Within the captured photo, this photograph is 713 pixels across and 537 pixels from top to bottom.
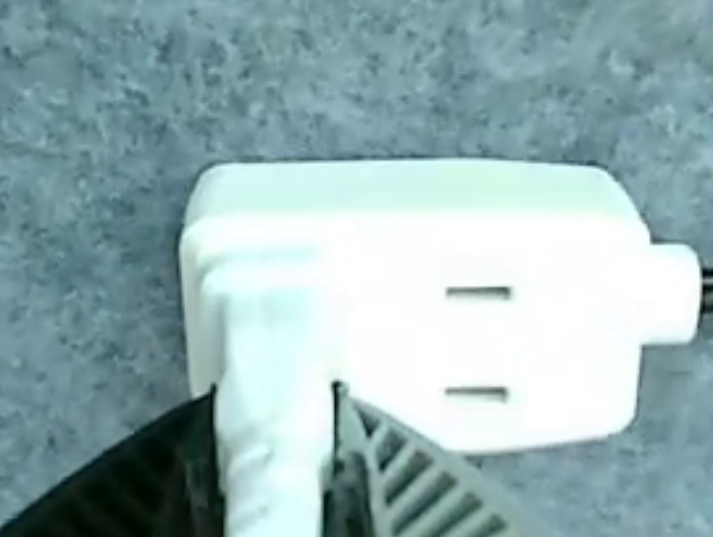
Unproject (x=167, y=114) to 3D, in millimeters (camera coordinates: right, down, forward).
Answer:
(-17, -14, 109)

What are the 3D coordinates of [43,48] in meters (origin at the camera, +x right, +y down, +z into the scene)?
(-0.028, -0.020, 0.106)

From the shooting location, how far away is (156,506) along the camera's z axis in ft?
0.347

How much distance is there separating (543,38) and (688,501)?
54mm

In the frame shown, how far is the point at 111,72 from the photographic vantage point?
0.107 meters

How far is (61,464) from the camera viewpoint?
0.426 ft

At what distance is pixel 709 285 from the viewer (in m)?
0.113

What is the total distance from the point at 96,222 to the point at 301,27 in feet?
0.094

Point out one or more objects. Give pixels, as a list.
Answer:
- white plug (267,517)

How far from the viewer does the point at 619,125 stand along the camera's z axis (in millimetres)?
107

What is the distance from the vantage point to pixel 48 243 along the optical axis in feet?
0.381

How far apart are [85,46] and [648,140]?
5.1cm

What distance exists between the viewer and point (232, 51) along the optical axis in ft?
0.346

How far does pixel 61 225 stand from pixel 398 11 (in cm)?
3.9

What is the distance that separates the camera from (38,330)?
4.78 inches
